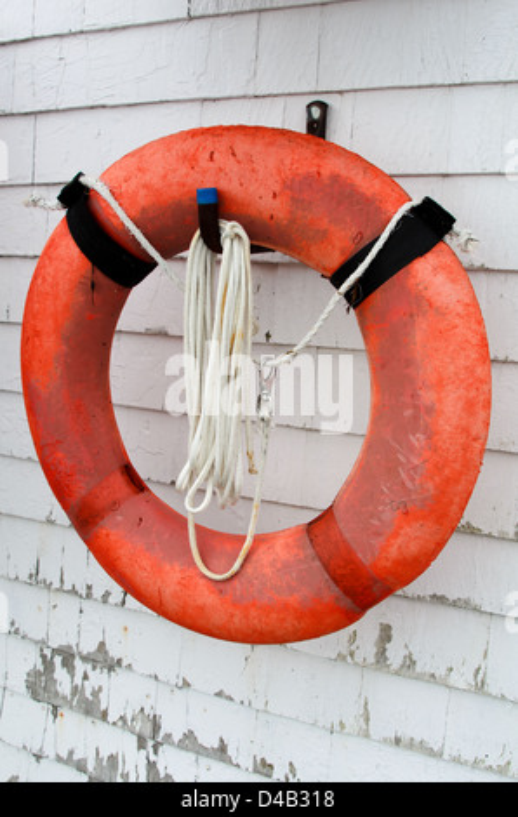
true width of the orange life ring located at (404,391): 71 centimeters.
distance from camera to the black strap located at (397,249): 142 centimeters.
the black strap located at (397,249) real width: 5 centimeters.
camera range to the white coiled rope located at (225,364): 147 centimeters.
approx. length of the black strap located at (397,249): 17 centimeters.
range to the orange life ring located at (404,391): 142 centimeters.
